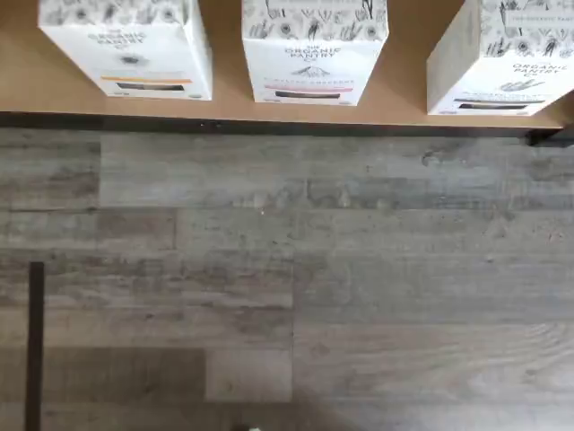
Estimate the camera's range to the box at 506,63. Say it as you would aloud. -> forty-six centimetres
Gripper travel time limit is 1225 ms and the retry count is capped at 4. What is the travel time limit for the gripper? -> 1225 ms
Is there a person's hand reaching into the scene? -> No, there isn't.
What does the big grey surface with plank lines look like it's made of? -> It looks like wood or wood-effect planks.
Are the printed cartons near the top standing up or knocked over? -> They are all standing upright.
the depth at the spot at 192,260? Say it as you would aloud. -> sixty-eight centimetres
